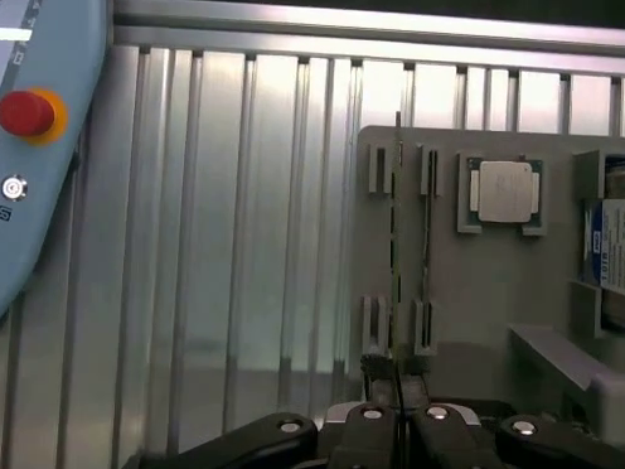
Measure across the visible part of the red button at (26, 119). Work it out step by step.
True span ≈ 2.8 cm
Edge pixels: (26, 91), (26, 136)
Span in pixels = 136 − 91 = 45 px
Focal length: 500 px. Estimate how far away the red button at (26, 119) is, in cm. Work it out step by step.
Distance = focal length × true span / span in pixels = 500 × 2.8 / 45 = 31.1 cm
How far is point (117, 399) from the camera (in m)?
0.360
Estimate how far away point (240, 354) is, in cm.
36.4
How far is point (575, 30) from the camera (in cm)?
37.9
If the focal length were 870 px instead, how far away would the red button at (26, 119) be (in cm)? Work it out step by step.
Distance = focal length × true span / span in pixels = 870 × 2.8 / 45 = 54.1 cm
